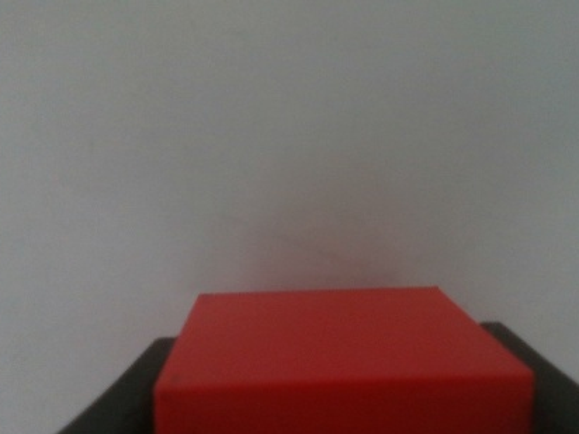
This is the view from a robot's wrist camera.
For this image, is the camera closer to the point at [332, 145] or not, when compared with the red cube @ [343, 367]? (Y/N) N.
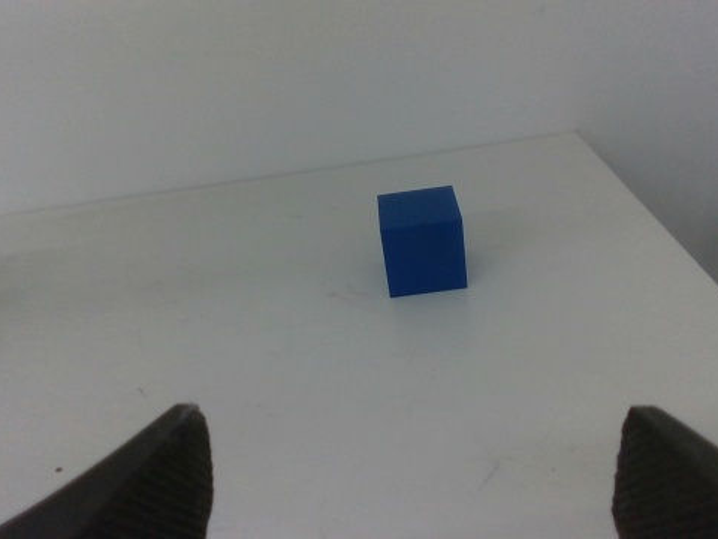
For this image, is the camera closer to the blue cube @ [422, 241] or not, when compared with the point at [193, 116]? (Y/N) Y.
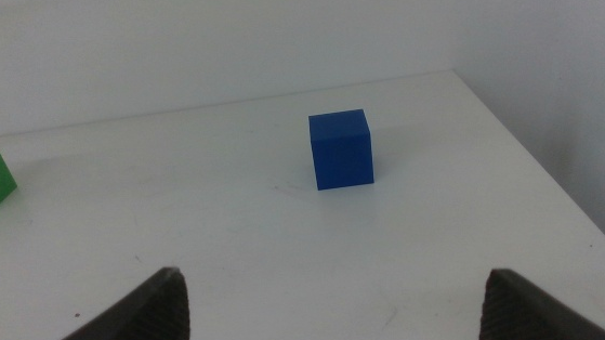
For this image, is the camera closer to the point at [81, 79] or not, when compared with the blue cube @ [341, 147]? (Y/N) N.
